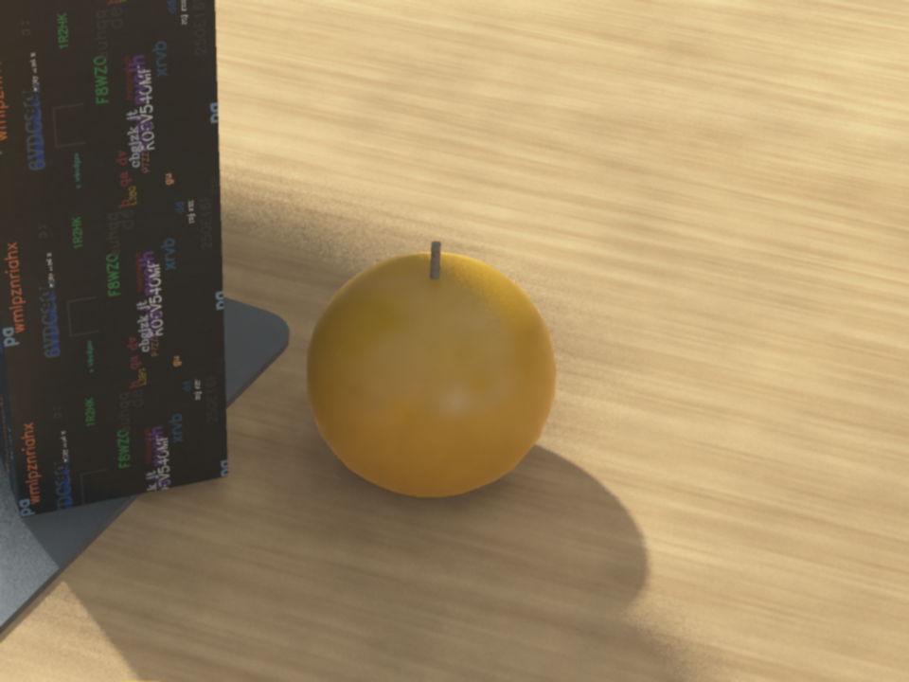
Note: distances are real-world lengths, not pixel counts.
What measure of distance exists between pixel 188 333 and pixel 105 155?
58 mm

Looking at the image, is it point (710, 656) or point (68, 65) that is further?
point (710, 656)

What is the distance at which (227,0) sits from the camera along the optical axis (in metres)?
0.82

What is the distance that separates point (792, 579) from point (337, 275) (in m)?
0.18

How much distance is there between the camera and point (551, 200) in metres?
0.71

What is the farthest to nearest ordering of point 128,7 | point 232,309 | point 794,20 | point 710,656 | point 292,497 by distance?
point 794,20 → point 232,309 → point 292,497 → point 710,656 → point 128,7

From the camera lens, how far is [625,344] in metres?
0.64

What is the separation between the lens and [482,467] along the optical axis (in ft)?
1.82

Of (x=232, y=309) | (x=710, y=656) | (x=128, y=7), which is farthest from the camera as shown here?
(x=232, y=309)

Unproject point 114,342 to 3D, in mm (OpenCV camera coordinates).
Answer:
(-85, 0, 542)

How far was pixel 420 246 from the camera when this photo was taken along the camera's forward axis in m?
0.68

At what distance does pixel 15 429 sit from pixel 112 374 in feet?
0.09

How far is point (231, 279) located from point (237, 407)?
0.07m

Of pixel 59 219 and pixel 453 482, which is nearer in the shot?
pixel 59 219

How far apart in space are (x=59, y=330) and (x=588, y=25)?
0.34 metres

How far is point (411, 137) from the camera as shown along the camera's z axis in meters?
0.74

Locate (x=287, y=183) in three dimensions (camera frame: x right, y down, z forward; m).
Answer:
(-0.055, -0.051, 0.711)

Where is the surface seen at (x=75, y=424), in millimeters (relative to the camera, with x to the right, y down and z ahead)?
(-96, 21, 552)

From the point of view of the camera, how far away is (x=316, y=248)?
679mm

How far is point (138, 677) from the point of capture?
1.704 feet

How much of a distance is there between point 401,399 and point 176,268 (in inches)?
2.53

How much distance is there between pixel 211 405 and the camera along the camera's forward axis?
0.56 m

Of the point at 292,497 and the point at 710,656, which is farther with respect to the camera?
the point at 292,497
